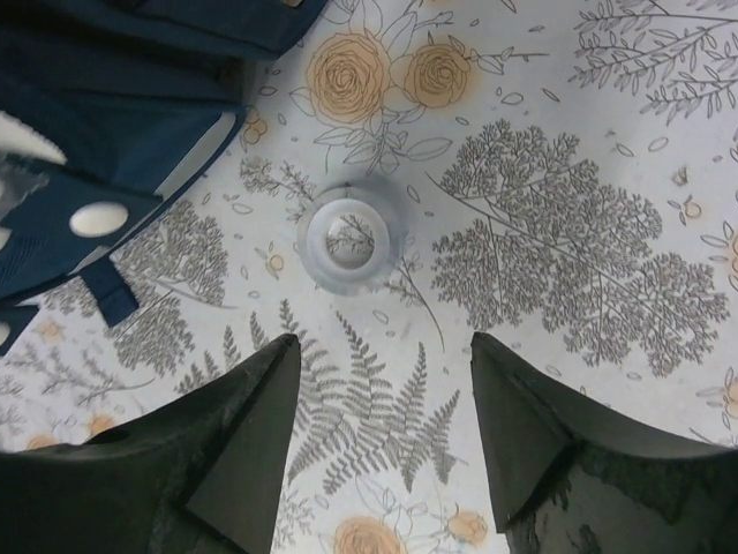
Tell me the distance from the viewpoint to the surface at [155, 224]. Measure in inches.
10.6 inches
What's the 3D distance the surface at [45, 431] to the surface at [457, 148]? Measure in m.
0.307 metres
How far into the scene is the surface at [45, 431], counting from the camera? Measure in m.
0.320 metres
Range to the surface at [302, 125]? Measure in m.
0.235 metres
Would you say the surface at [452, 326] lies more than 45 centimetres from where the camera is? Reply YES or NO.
NO
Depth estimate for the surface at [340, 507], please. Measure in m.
0.263 metres
